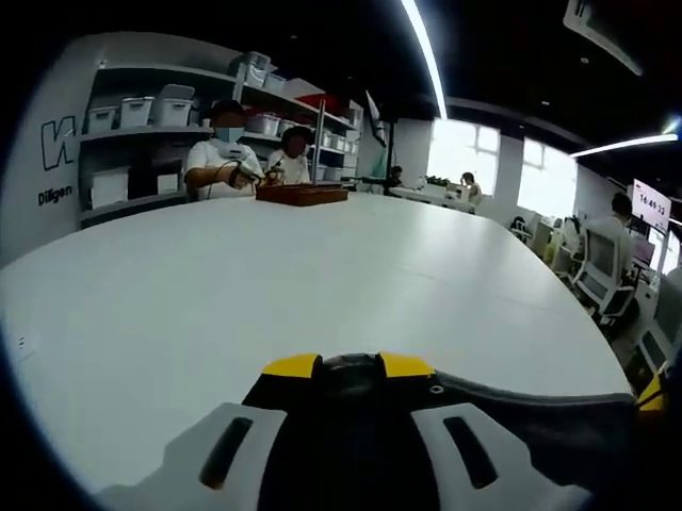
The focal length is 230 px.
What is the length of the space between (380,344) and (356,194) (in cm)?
126.3

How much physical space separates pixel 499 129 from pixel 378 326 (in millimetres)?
6214

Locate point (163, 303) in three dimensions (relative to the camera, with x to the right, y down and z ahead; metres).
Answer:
(-0.182, 0.049, 0.169)

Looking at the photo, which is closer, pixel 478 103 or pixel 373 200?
pixel 373 200

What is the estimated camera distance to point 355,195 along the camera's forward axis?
4.226ft

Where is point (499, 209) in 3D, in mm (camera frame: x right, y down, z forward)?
(3850, -1156, 4595)

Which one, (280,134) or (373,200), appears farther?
(280,134)

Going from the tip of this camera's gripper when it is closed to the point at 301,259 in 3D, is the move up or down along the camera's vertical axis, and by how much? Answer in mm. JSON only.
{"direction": "up", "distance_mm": 45}

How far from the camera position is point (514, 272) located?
36.0 centimetres

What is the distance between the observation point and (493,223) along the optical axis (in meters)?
1.065

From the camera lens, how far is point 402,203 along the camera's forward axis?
1.128 m

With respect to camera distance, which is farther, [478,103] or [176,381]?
[478,103]

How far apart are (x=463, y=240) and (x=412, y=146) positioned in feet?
17.782

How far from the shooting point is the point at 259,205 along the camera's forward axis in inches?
27.71

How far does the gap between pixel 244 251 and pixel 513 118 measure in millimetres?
5918

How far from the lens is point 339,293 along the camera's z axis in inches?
9.48

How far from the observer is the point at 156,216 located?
0.494m

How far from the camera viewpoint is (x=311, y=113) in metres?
2.897

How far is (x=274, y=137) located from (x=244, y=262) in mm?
2502

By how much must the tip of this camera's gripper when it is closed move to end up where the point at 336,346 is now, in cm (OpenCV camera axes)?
(-0.4, 1.9, 3.9)

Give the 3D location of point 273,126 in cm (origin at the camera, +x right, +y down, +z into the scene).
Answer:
(-85.2, -154.1, 227.8)

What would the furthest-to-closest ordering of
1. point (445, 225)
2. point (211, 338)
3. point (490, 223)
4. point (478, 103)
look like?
1. point (478, 103)
2. point (490, 223)
3. point (445, 225)
4. point (211, 338)

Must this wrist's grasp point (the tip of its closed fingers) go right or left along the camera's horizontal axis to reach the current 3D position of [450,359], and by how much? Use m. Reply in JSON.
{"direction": "right", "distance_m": 0.087}

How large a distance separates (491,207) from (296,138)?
5090 millimetres

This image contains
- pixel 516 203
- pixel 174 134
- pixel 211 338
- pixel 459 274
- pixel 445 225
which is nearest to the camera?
pixel 211 338

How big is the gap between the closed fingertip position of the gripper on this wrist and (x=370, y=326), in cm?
7.3

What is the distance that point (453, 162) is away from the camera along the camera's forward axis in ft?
15.509
